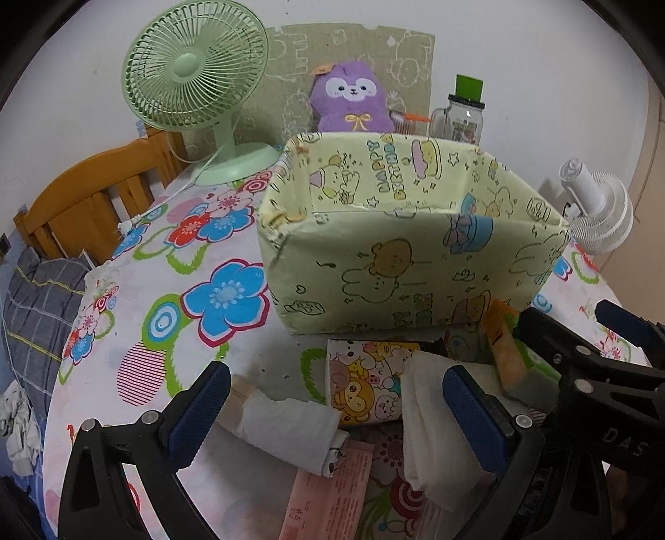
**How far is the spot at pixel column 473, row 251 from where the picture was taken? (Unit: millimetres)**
118 mm or so.

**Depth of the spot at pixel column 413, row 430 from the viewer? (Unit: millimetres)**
99 mm.

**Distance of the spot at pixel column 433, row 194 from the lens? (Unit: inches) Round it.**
Depth: 10 in.

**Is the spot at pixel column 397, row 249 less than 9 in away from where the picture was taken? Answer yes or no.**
yes

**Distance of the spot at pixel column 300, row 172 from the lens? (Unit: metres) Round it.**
Depth: 0.21 m.

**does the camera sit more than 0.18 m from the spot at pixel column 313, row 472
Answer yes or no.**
no

